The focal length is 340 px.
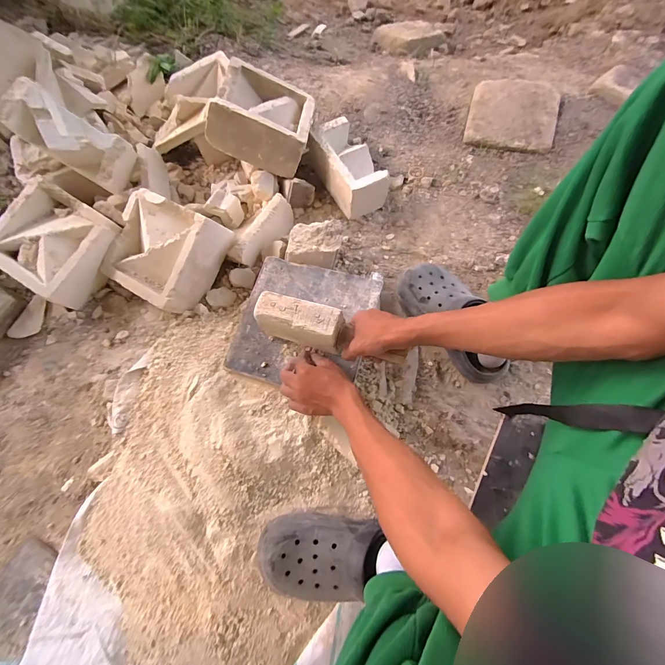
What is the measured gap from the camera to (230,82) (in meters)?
0.710

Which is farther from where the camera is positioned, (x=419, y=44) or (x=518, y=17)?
(x=518, y=17)

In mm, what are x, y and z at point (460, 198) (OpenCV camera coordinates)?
(302, -316, 796)

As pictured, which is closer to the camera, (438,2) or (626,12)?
(626,12)

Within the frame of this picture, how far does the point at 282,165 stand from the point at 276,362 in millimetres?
450

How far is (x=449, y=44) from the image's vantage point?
122.9 cm

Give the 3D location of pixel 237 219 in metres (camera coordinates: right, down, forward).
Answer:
(-0.214, -0.256, 0.758)

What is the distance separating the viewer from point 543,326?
35.5 centimetres

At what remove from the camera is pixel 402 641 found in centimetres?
25.6

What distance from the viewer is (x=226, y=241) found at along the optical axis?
0.711 metres

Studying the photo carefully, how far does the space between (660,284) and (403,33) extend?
1378 mm

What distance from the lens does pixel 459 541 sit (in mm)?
271

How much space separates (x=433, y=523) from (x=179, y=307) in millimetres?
590

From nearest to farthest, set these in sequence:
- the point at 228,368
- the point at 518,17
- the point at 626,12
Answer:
the point at 228,368 → the point at 626,12 → the point at 518,17

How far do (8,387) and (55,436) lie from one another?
152mm

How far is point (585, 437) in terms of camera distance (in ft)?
1.133

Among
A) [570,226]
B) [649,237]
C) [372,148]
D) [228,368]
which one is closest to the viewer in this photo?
[649,237]

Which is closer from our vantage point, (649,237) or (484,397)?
(649,237)

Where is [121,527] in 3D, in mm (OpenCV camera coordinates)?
(-359, 332, 573)

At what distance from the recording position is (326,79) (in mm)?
951

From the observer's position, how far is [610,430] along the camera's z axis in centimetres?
32.6

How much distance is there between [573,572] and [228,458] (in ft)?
1.521

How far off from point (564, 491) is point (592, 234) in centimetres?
26.0
